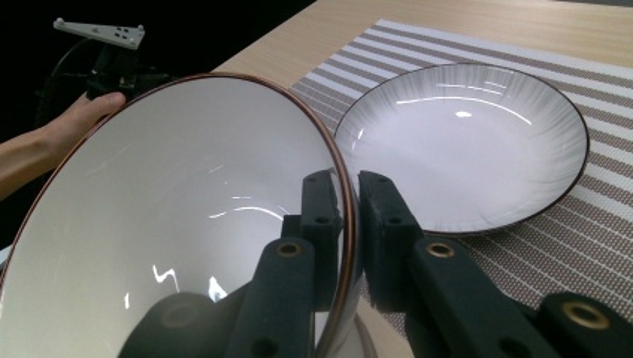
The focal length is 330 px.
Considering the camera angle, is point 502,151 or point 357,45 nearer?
point 502,151

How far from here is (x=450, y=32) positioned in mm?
393

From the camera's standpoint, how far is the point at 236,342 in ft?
0.153

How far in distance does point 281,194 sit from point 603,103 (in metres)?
0.280

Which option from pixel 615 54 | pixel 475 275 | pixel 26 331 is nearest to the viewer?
pixel 475 275

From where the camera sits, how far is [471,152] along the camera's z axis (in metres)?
0.263

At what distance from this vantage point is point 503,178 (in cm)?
23.9

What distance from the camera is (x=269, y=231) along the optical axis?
0.561 feet

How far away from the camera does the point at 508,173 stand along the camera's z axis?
24.0 cm

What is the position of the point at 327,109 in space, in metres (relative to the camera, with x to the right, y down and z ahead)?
(0.014, -0.078, 0.365)

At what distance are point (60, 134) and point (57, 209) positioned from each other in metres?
0.223

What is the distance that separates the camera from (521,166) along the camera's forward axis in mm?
240

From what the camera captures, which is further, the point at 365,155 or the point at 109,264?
the point at 365,155

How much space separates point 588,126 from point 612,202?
0.239ft

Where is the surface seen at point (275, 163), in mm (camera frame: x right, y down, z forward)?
(-20, -8, 163)

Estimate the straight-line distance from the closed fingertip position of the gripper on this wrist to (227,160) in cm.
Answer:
8.6

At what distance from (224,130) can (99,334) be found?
0.369 feet

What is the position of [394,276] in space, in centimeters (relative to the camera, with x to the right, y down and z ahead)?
(1.9, 2.4, 7.8)

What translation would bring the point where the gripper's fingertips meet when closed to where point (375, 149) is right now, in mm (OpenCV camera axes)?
(45, -34, 180)

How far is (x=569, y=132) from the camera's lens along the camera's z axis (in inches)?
8.92

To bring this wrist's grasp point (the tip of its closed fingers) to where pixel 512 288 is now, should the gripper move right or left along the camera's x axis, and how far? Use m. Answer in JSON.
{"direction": "right", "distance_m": 0.112}

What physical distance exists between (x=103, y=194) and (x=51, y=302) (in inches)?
2.18

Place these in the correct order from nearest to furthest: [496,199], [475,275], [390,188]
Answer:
[475,275]
[390,188]
[496,199]

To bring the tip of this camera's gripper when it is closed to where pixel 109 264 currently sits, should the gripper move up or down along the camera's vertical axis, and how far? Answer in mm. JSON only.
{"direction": "down", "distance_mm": 37}

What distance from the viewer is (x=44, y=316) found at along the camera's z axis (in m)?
0.143

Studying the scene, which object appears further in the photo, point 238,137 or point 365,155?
point 365,155

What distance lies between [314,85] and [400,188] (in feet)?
0.661
